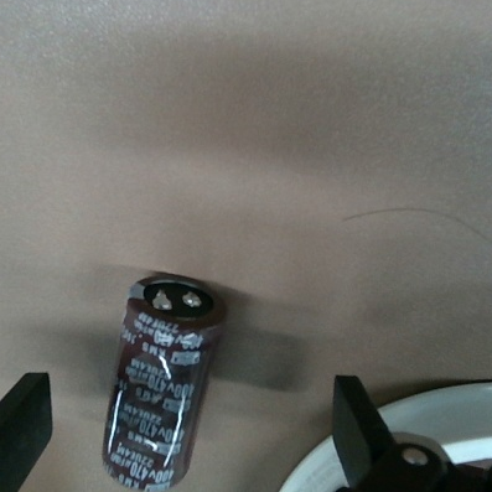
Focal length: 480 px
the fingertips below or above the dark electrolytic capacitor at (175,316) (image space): below
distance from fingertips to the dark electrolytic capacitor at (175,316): 2 in
